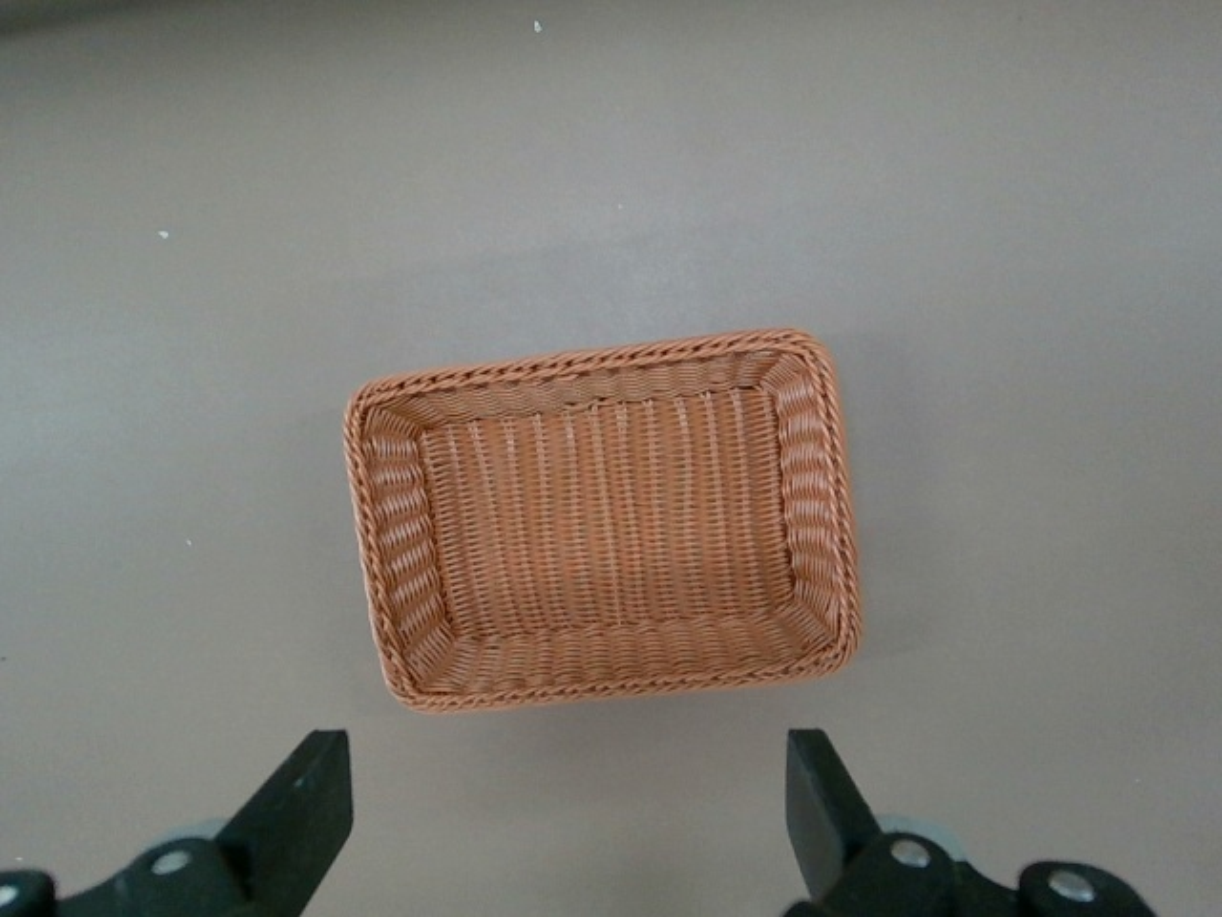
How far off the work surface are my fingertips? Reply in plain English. The drop is 41 cm.
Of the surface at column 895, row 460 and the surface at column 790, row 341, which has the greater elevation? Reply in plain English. The surface at column 790, row 341 is higher.
